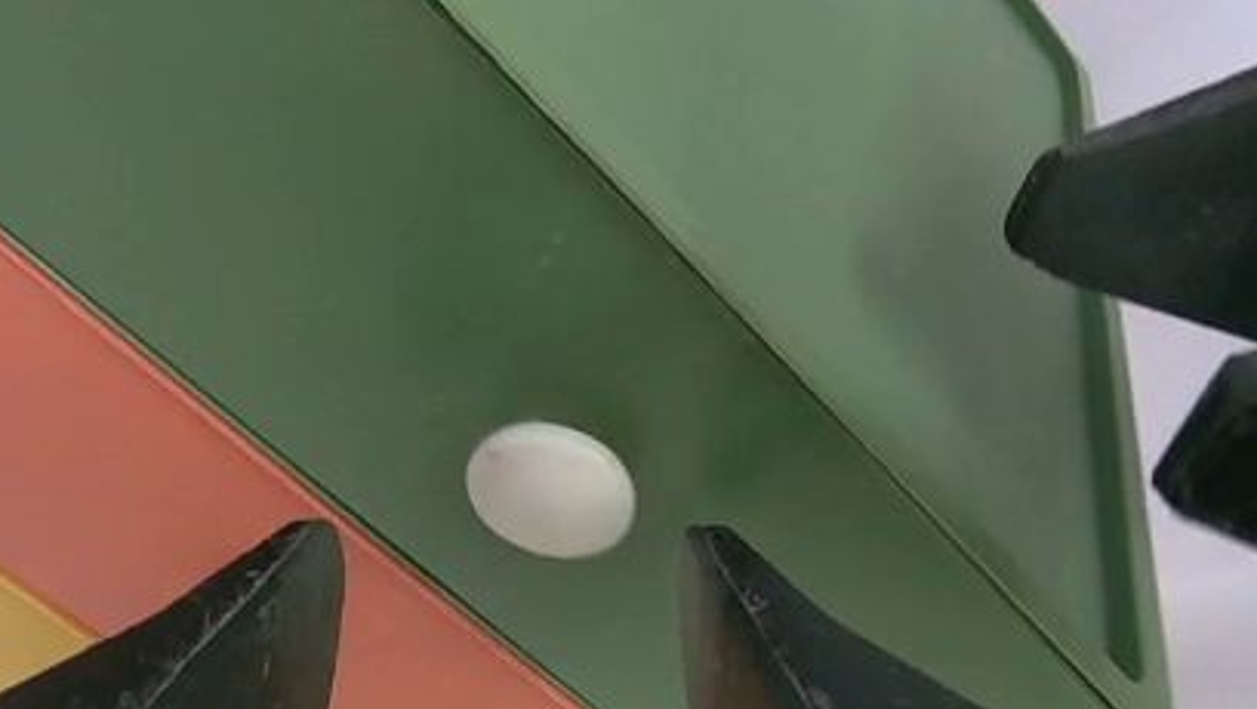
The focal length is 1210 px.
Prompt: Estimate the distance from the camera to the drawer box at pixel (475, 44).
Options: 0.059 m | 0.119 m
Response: 0.119 m

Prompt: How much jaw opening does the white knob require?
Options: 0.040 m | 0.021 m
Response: 0.021 m

